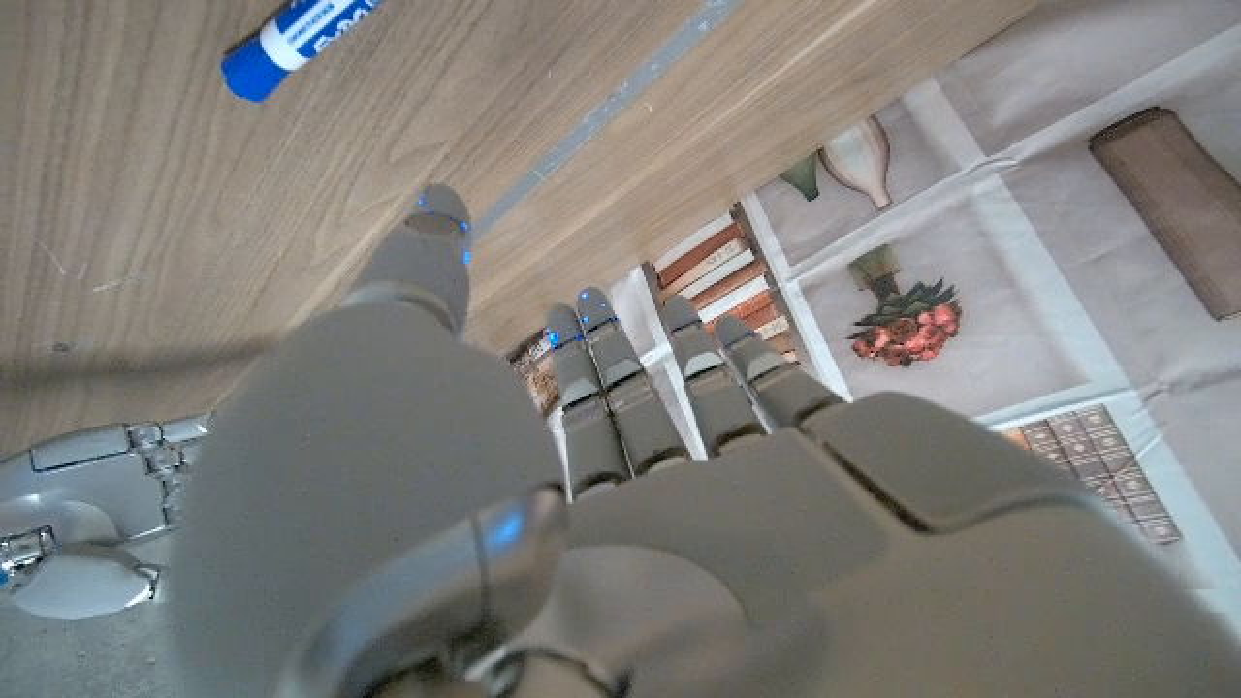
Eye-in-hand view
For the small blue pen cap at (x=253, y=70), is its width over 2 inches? No
